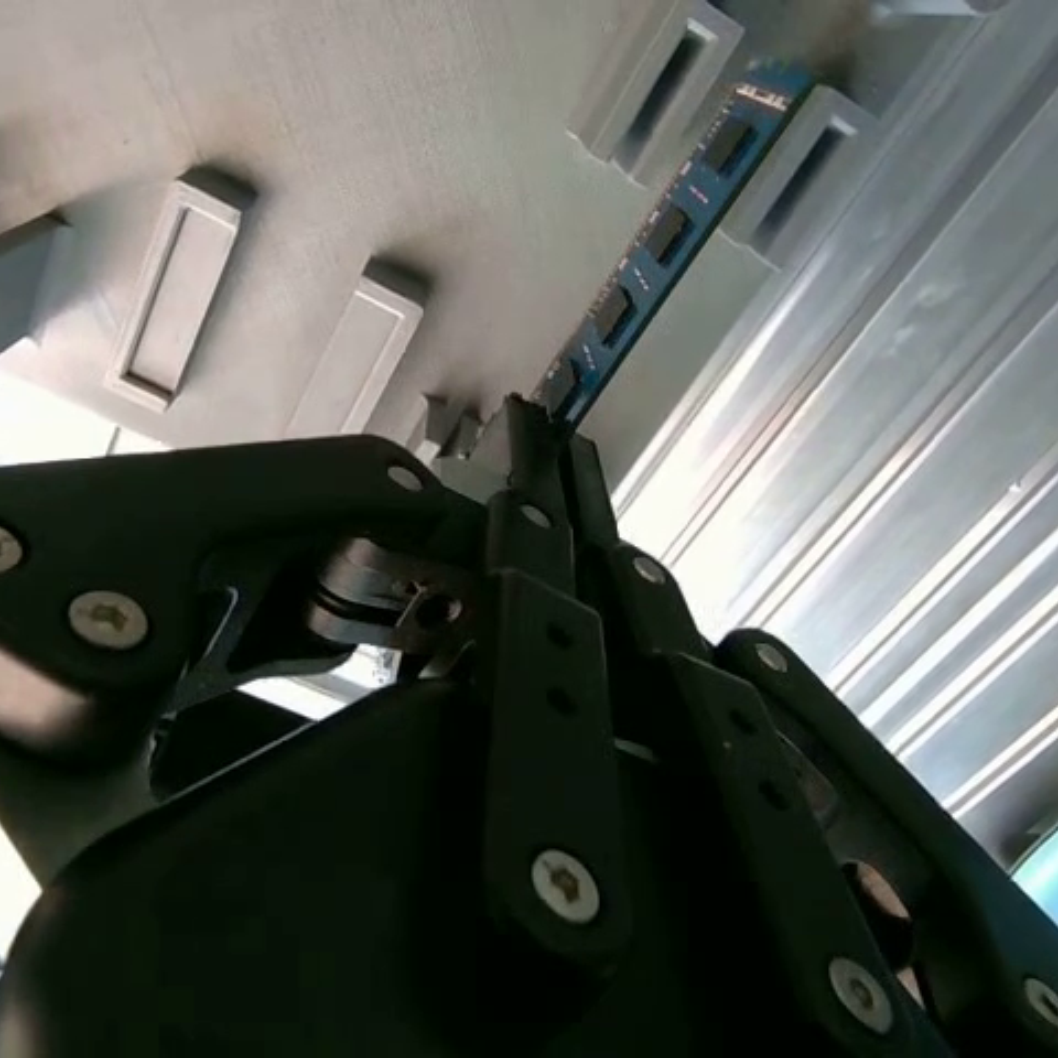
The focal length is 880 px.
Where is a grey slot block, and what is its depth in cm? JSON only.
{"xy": [203, 208], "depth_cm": 20.0}
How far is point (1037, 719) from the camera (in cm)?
30.1
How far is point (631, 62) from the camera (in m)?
0.18
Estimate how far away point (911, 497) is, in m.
0.26
